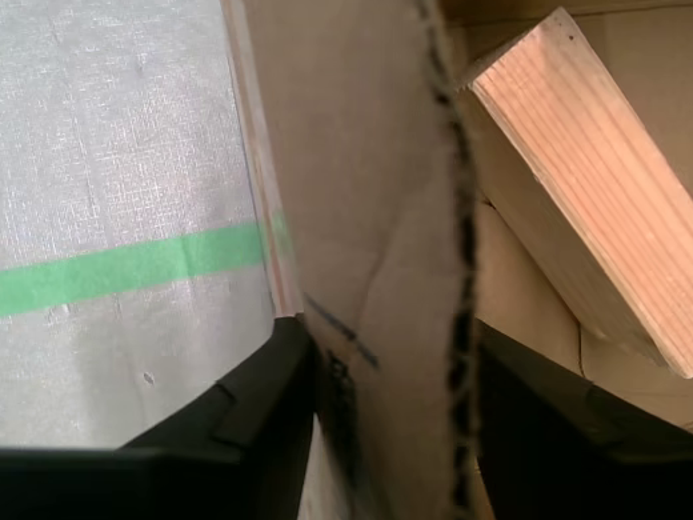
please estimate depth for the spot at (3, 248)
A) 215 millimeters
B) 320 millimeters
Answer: A) 215 millimeters
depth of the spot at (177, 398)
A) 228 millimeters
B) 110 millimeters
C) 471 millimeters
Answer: A) 228 millimeters
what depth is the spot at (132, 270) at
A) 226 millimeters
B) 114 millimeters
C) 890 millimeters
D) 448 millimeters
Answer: A) 226 millimeters
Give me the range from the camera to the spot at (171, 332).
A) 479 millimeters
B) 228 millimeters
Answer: B) 228 millimeters
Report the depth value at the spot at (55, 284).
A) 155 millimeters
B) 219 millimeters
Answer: B) 219 millimeters
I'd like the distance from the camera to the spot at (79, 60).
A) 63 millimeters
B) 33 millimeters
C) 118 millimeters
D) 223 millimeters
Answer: D) 223 millimeters
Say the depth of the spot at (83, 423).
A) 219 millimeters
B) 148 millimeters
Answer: A) 219 millimeters
